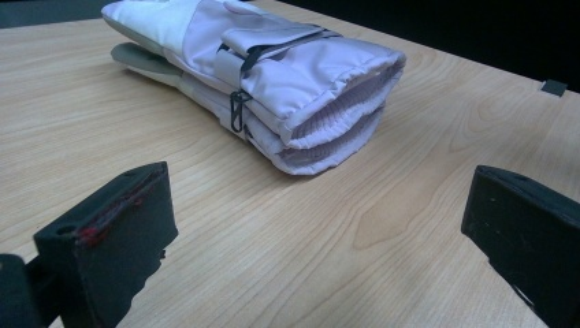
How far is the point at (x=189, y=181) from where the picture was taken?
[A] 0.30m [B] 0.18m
[B]
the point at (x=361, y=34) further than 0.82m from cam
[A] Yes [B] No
[B]
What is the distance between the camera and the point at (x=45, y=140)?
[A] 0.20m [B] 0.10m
[A]
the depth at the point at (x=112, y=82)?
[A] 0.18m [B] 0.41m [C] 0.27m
[C]
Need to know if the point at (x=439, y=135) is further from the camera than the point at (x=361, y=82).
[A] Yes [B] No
[A]
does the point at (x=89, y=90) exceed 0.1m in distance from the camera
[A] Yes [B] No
[A]
